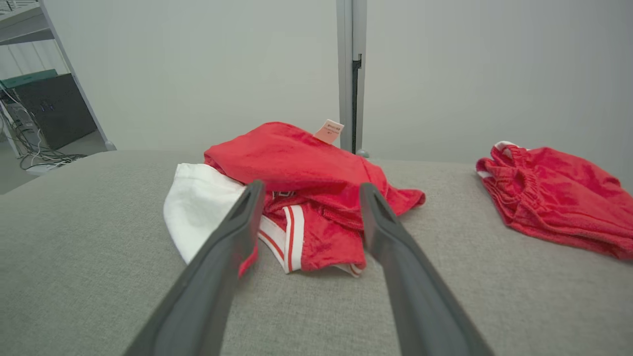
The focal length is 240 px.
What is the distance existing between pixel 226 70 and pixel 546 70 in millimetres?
773

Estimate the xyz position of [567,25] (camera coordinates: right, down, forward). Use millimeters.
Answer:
(500, -295, 447)

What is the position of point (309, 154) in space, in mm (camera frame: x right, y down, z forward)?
(-6, -21, 251)

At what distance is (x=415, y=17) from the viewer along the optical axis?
511 millimetres

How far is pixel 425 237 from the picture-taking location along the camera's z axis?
24.0cm

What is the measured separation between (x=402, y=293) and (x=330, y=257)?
136 mm

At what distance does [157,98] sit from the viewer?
31.29 inches

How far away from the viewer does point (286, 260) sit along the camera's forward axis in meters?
0.209

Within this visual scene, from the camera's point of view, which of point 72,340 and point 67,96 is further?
point 67,96

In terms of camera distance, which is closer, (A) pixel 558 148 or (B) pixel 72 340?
(B) pixel 72 340

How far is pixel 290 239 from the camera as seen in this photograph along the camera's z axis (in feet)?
0.704

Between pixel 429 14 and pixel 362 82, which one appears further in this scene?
pixel 362 82

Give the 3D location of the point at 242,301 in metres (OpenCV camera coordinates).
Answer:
(-0.061, 0.105, 0.197)

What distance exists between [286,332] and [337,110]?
1.874 feet

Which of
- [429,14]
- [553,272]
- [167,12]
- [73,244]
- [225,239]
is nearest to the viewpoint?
[225,239]

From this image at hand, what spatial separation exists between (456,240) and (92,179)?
0.568 metres

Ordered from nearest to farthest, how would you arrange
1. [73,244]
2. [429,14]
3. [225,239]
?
[225,239] < [73,244] < [429,14]

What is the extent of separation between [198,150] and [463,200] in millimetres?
839

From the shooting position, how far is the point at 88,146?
1.592 m

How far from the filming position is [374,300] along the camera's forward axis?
7.46 inches

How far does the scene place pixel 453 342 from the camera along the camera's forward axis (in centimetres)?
5.1

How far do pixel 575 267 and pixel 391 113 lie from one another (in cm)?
49.2

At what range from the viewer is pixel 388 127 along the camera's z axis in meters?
0.647
